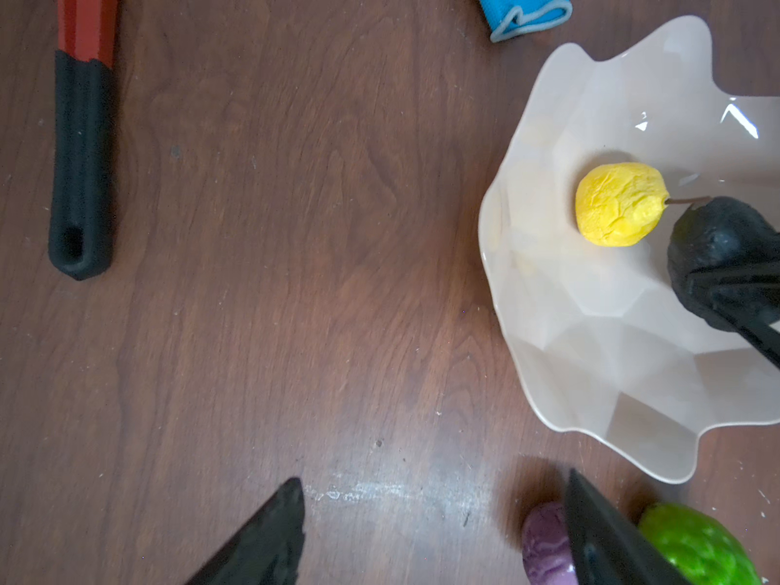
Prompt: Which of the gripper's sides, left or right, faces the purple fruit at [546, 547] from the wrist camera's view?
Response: right

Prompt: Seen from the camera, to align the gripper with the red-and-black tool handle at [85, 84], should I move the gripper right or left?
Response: left

